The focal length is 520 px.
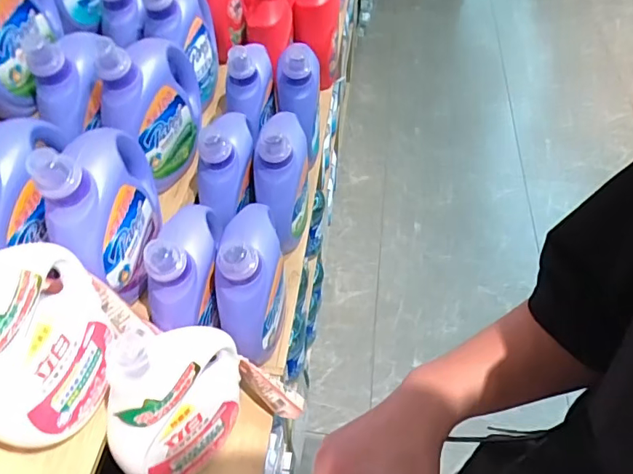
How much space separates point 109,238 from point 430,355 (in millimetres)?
1347

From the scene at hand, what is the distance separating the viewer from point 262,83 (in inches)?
44.31

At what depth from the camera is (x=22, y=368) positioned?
0.576m

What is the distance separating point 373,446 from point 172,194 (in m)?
0.771

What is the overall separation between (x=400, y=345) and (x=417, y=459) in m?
1.462

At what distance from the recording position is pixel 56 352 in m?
0.608

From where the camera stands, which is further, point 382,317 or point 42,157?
point 382,317

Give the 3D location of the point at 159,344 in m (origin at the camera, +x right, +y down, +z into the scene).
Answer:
(-0.195, 0.134, 0.640)

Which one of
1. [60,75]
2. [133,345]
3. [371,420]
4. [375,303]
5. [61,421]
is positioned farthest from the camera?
[375,303]

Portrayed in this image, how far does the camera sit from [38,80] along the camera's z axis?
863 mm

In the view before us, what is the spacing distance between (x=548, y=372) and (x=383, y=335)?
56.07 inches

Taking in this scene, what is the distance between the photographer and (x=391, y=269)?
2069 millimetres

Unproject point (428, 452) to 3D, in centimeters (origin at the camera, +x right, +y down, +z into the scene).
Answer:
(8.2, 15.7, 37.5)

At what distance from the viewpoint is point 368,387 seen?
1719 millimetres

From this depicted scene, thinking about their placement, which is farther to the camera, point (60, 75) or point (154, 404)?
point (60, 75)

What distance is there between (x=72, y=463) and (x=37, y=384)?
0.566 feet

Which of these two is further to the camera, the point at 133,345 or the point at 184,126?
the point at 184,126

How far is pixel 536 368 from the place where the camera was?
1.380 feet

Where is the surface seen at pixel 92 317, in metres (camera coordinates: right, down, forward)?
(-0.320, 0.114, 0.733)

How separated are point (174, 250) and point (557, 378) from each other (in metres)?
0.517

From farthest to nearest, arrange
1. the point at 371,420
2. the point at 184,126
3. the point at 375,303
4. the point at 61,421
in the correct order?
the point at 375,303, the point at 184,126, the point at 61,421, the point at 371,420

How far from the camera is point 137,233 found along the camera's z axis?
2.598ft

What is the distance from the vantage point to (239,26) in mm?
1295
